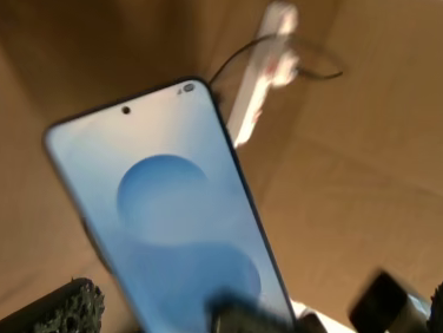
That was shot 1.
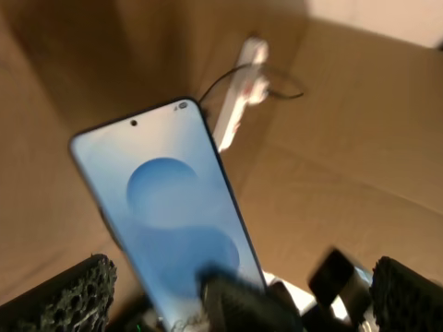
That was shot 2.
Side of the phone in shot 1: left.
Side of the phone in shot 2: left.
